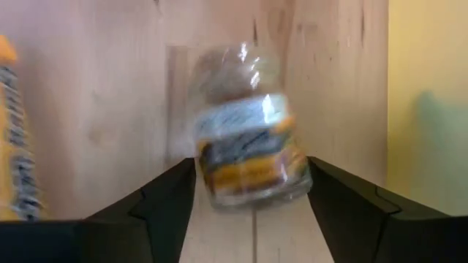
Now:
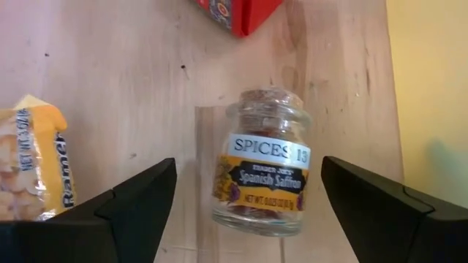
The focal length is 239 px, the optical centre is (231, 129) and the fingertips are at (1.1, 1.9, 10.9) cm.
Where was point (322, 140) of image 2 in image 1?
[306, 89]
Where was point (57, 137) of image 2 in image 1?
[4, 78]
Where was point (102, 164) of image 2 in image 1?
[63, 112]
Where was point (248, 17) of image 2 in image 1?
out of view
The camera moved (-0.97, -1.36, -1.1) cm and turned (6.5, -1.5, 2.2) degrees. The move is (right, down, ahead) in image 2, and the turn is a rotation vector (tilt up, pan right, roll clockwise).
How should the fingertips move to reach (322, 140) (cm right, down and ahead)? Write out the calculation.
In image 1: (306, 89)
Lens distortion: small
Corrected for the turn = (306, 89) rotated by (-6.5, 1.5, -2.2) degrees = (311, 113)
Shift in y = 113 - 140 = -27 px
Pixels from centre = 113 - 129 = -16 px
Depth = (focal length * move down - pixels from centre * move ahead) / shift = (239 * (-1.36) - (-16) * (-1.1)) / (-27) = (-325.04 - 17.6) / (-27) = -342.64 / (-27) = 12.7 cm
Right of the camera = (x - centre x) * depth / focal length = (322 - 231) * 12.7 / 239 = 4.8 cm
Down from the camera = (y - centre y) * depth / focal length = (140 - 129) * 12.7 / 239 = 0.6 cm
From the fingertips = (right, down, depth) - fingertips = (4.8, 0.6, 12.7) - (1.1, 1.9, 10.9) = (3.7, -1.3, 1.8) cm
Between the fingers? no
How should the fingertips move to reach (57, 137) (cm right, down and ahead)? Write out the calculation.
In image 1: (4, 78)
Lens distortion: small
Corrected for the turn = (4, 78) rotated by (-6.5, 1.5, -2.2) degrees = (18, 115)
Shift in x = 18 - 57 = -39 px
Pixels from centre = 18 - 231 = -213 px
Depth = (focal length * move right - pixels from centre * move ahead) / shift = (239 * (-0.97) - (-213) * (-1.1)) / (-39) = (-231.83 - 234.3) / (-39) = -466.13 / (-39) = 12.0 cm
Right of the camera = (x - centre x) * depth / focal length = (57 - 231) * 12.0 / 239 = -8.7 cm
Down from the camera = (y - centre y) * depth / focal length = (137 - 129) * 12.0 / 239 = 0.4 cm
From the fingertips = (right, down, depth) - fingertips = (-8.7, 0.4, 12.0) - (1.1, 1.9, 10.9) = (-9.8, -1.5, 1.1) cm
Between the fingers? no
